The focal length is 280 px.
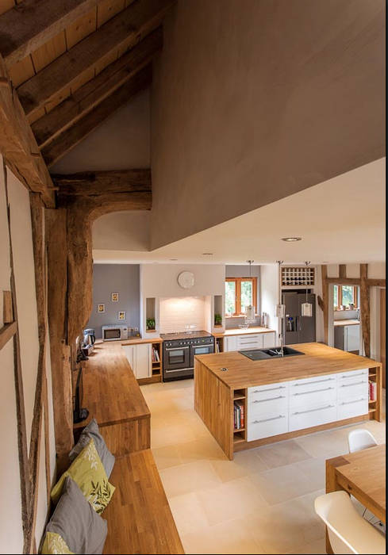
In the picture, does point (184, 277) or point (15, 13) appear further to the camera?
point (184, 277)

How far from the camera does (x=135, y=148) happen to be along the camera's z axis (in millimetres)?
1972

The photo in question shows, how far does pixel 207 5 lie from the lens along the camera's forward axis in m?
0.92

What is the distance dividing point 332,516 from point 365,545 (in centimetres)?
56

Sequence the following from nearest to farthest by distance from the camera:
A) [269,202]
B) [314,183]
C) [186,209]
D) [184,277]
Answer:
[314,183] → [269,202] → [186,209] → [184,277]

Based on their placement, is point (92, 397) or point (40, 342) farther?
point (92, 397)

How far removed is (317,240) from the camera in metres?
1.27

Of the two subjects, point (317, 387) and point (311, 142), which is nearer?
point (311, 142)

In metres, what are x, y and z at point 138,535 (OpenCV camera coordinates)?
(-0.28, 1.31, 1.44)

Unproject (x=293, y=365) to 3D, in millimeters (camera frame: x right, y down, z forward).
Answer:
(1164, 1029, 3324)

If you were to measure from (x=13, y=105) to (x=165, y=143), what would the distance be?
33.8 inches

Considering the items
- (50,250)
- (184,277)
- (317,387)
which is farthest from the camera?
(184,277)

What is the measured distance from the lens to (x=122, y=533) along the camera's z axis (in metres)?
1.47

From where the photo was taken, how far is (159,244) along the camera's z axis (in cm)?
174

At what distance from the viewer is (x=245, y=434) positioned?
2.97 metres

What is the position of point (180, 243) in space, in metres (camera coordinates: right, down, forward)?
(-0.07, -0.18, 1.47)

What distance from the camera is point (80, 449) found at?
186 cm

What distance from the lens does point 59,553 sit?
1.17m

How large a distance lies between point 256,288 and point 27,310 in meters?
5.12

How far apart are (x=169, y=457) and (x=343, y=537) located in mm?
1974

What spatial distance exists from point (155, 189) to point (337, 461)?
2.15m

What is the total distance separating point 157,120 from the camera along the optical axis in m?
1.71

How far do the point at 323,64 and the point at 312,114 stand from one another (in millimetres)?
69
